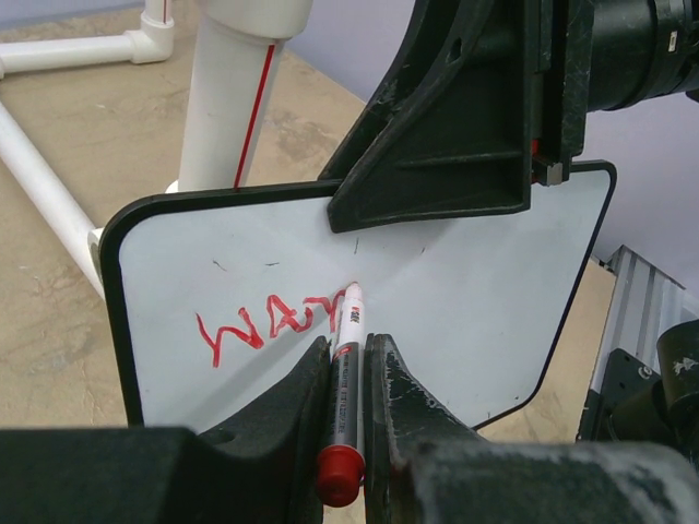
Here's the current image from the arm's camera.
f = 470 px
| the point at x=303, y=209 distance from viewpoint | 19.0 cm. |
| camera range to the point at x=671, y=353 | 34.9 cm. |
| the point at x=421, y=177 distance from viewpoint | 18.5 cm. |
